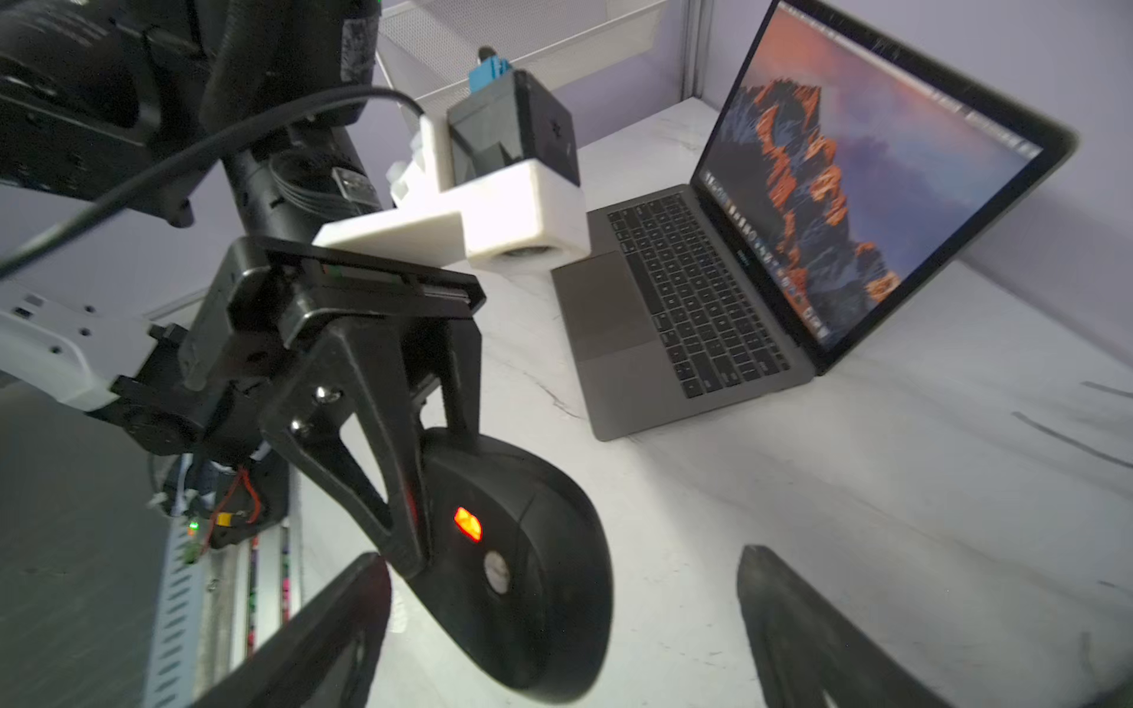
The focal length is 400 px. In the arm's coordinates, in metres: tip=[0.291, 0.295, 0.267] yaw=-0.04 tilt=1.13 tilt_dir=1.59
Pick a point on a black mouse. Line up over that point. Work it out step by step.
Black mouse: pixel (527, 583)
Spot straight below the gripper: (563, 575)
Gap right in the image ≈ -0.010 m
Gap up in the image ≈ -0.001 m
Image right, in the arm's axes = (cos(yaw), sin(yaw)) = (cos(-0.04), sin(-0.04)) = (0.999, -0.040)
Image up, in the arm's axes = (-sin(yaw), cos(yaw)) = (0.040, 0.999)
Move = gap right × image right + gap up × image up = -0.010 × (0.999, -0.040) + (-0.001) × (0.040, 0.999) = (-0.010, -0.001) m
New position = tip + move = (0.291, 0.295) + (-0.010, -0.001) = (0.281, 0.294) m
Distance to move = √((-0.010)² + (-0.001)²) = 0.010 m
Lined up to begin with (within 0.02 m)? 0.010 < 0.02, so yes
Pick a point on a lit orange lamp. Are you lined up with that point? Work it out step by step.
Lit orange lamp: pixel (468, 524)
Spot straight below the gripper: (563, 575)
Gap right in the image ≈ -0.029 m
Gap up in the image ≈ 0.014 m
Image right, in the arm's axes = (cos(yaw), sin(yaw)) = (cos(-0.04), sin(-0.04)) = (0.999, -0.040)
Image up, in the arm's axes = (-sin(yaw), cos(yaw)) = (0.040, 0.999)
Move = gap right × image right + gap up × image up = -0.029 × (0.999, -0.040) + 0.014 × (0.040, 0.999) = (-0.028, 0.015) m
New position = tip + move = (0.291, 0.295) + (-0.028, 0.015) = (0.263, 0.310) m
Distance to move = √((-0.028)² + 0.015²) = 0.032 m
Lined up (within 0.02 m)? 0.032 ≥ 0.02, so no
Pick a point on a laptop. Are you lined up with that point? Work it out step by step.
Laptop: pixel (613, 344)
Spot straight below the gripper: (563, 575)
Gap right in the image ≈ 0.026 m
Gap up in the image ≈ 0.242 m
Image right, in the arm's axes = (cos(yaw), sin(yaw)) = (cos(-0.04), sin(-0.04)) = (0.999, -0.040)
Image up, in the arm's axes = (-sin(yaw), cos(yaw)) = (0.040, 0.999)
Move = gap right × image right + gap up × image up = 0.026 × (0.999, -0.040) + 0.242 × (0.040, 0.999) = (0.036, 0.241) m
New position = tip + move = (0.291, 0.295) + (0.036, 0.241) = (0.327, 0.536) m
Distance to move = √(0.036² + 0.241²) = 0.244 m
Lined up (within 0.02 m)? 0.244 ≥ 0.02, so no
